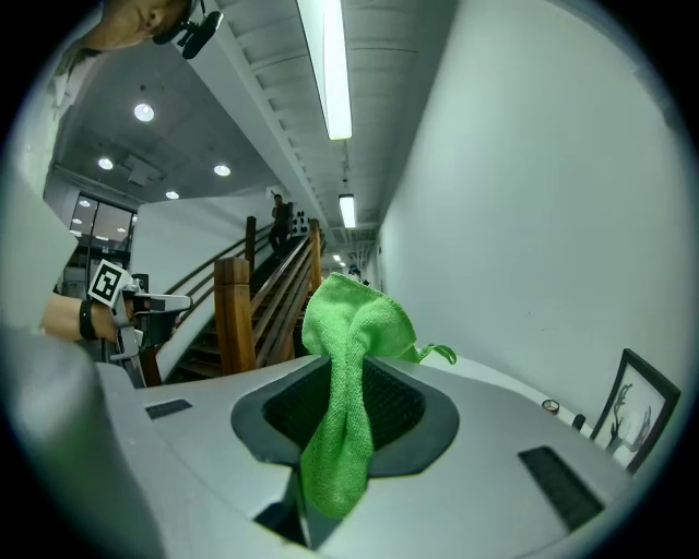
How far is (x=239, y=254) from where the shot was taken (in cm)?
265.6

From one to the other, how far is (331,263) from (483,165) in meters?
4.14

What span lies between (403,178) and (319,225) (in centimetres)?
207.7

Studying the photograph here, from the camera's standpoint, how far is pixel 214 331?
64.63 inches

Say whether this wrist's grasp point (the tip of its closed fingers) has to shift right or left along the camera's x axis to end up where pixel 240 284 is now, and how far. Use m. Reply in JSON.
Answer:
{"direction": "left", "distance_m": 0.604}

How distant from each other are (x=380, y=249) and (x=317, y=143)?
2230mm

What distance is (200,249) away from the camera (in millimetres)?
1851

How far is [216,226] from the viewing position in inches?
85.48

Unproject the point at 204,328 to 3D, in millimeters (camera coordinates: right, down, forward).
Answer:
(-1905, 672, 1716)

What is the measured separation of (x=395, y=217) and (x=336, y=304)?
2.01 meters

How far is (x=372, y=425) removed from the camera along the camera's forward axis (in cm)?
8.4

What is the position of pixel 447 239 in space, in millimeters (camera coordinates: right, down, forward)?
(549, -211, 832)

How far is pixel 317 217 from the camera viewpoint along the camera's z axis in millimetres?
2877

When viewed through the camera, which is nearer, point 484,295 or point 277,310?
point 484,295

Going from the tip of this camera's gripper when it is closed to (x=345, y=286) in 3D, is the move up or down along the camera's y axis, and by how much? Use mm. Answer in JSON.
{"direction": "up", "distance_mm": 45}

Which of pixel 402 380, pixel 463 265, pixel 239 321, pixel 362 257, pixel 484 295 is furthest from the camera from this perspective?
pixel 362 257

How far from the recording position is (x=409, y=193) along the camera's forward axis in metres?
1.34

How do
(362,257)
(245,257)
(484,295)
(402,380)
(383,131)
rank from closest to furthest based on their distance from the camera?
1. (402,380)
2. (484,295)
3. (383,131)
4. (245,257)
5. (362,257)

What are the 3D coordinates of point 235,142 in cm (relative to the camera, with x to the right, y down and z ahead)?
(-203.6, -241.9, 210.1)

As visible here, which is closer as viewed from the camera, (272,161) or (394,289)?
(272,161)

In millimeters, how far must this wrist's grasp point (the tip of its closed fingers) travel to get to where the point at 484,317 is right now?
734

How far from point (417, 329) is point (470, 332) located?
0.77m

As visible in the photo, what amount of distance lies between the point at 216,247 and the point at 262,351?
2022 mm

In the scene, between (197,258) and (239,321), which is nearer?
(239,321)

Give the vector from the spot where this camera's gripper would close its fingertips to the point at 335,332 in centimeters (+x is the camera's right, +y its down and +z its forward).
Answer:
(-0.3, -1.3, 1.0)

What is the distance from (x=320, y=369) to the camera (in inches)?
3.69

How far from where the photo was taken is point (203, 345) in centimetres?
150.3
